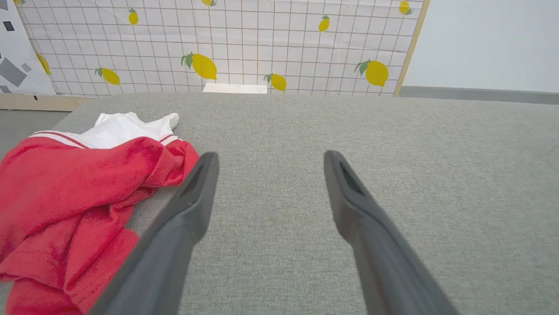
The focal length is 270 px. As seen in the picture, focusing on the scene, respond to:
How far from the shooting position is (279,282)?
19.6 centimetres

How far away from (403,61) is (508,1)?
48.3cm

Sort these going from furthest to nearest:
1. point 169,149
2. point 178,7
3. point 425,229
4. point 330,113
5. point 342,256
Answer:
point 178,7 > point 330,113 > point 169,149 > point 425,229 > point 342,256

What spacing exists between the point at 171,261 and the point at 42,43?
3.702ft

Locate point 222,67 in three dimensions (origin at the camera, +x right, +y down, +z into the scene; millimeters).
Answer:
(-195, -307, 886)

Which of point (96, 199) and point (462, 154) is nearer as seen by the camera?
point (96, 199)

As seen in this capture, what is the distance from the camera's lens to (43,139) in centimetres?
22.4

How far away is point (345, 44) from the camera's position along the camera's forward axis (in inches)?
33.69

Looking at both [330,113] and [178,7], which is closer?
[330,113]

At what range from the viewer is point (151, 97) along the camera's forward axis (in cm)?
41.1

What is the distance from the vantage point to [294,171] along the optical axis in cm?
27.9

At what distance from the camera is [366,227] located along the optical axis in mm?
76

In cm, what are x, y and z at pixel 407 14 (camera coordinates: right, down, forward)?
(38.6, -43.2, 80.4)

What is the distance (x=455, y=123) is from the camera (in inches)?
14.99

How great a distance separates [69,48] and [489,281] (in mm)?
1146

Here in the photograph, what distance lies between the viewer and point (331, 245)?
219mm

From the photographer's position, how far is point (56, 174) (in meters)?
0.19

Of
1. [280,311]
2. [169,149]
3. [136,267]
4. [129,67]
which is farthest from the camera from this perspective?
[129,67]

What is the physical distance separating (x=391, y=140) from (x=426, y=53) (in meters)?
0.95

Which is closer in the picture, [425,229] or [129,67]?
[425,229]

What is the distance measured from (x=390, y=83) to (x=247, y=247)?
90.8 cm

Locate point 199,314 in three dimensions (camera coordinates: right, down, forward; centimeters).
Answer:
(-5.3, 10.4, 17.8)

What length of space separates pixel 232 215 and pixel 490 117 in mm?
410
